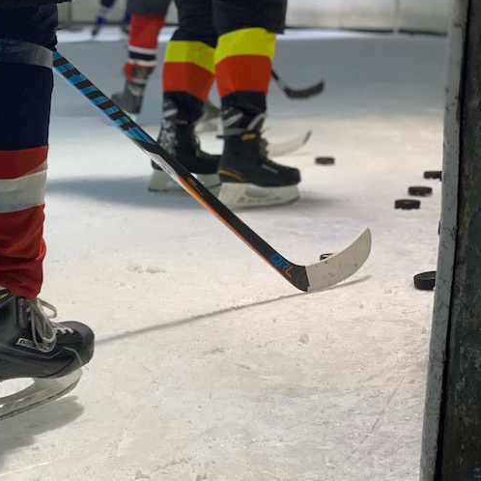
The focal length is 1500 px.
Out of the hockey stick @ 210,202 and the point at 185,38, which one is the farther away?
Between the hockey stick @ 210,202 and the point at 185,38, the object deeper in the scene is the point at 185,38.

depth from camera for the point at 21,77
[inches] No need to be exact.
The point at 21,77 has a depth from the camera of 88 in.

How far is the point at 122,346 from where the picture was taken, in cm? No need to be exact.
Relative to the camera, the point at 122,346 sits at a depth of 271 cm.

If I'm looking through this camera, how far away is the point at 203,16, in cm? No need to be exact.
The distance between the lens and the point at 203,16 is 432 cm.

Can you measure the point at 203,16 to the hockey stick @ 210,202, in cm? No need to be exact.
The distance of the point at 203,16 from the hockey stick @ 210,202 is about 144 cm.

